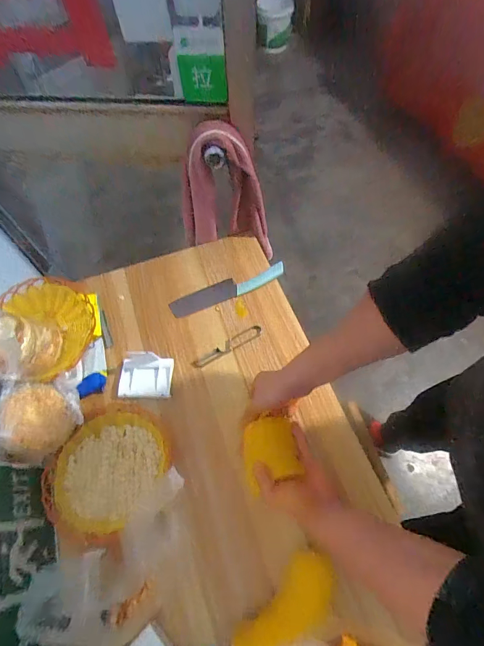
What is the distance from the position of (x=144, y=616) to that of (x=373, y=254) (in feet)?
5.491

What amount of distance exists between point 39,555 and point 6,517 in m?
0.081

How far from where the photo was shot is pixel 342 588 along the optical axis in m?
0.465

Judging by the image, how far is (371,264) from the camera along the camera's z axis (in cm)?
162.9

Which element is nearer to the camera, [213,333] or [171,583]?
[171,583]

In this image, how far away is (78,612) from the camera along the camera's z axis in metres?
0.468

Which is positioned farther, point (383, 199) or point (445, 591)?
point (383, 199)

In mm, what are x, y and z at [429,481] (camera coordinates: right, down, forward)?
(684, 576, 1282)

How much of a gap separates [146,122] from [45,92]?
0.202 metres

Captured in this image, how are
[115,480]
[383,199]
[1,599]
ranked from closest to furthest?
[1,599] < [115,480] < [383,199]

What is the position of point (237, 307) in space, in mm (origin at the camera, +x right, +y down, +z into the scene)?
(-9, -33, 769)

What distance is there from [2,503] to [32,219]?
1.036 meters

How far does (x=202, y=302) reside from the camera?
77.9 cm

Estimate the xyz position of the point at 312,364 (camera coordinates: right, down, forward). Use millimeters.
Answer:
(108, 64, 543)

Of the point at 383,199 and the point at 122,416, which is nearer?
the point at 122,416

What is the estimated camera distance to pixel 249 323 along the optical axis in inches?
29.58

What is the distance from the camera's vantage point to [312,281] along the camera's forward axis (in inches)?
67.81

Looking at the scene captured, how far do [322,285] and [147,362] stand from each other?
1.196m

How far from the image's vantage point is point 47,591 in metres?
0.472

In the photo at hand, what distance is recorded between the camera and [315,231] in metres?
1.878

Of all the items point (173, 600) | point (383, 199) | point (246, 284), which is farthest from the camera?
point (383, 199)

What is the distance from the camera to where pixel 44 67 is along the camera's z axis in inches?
24.26

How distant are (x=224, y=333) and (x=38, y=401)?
35.1 cm
